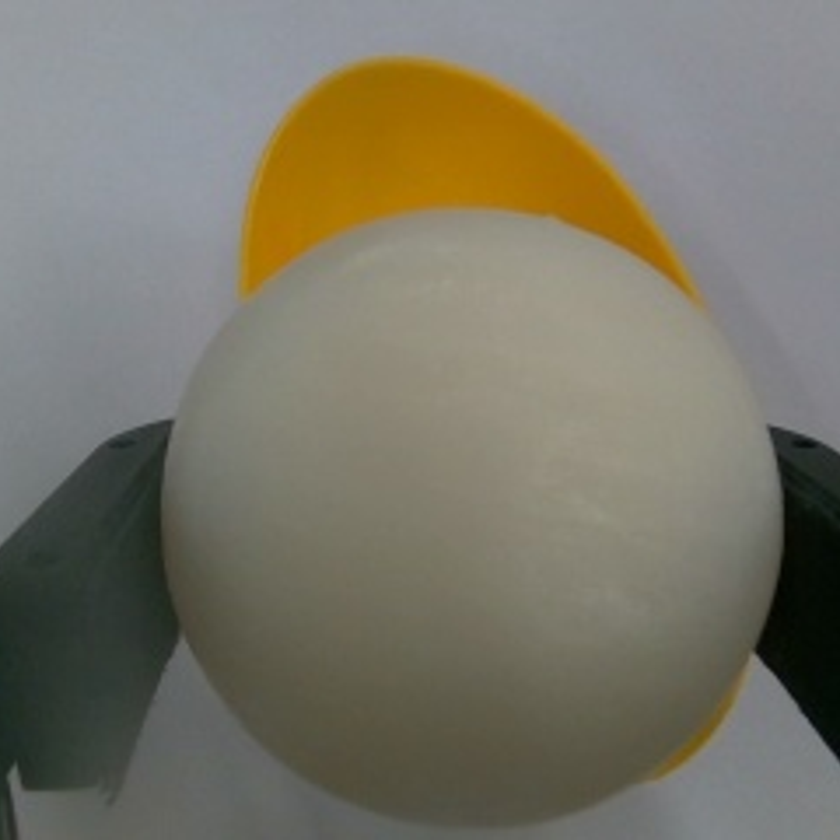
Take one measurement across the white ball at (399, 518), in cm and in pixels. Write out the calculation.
Actual size ≈ 6.2 cm
Edge pixels: (166, 518), (778, 518)
Apparent size = 778 - 166 = 612 px
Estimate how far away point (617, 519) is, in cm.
6.9
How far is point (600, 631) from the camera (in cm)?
6.8
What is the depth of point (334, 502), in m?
0.069
